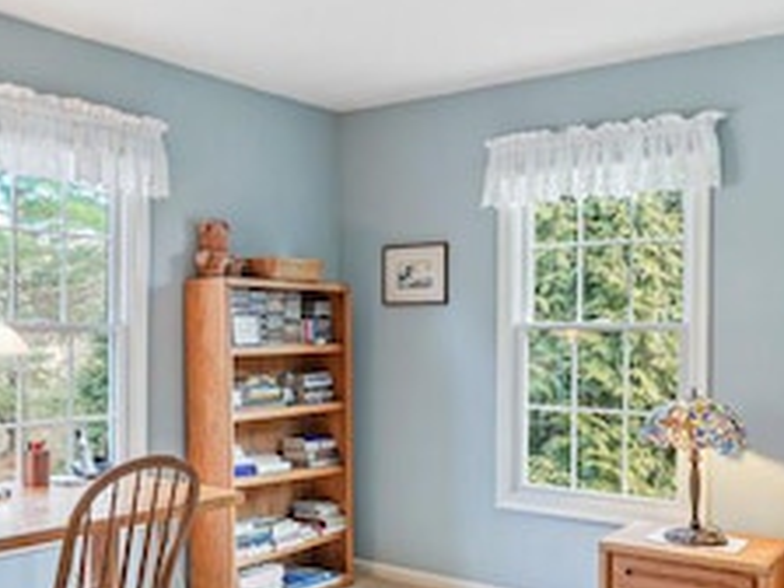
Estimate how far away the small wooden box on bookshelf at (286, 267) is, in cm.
448.0
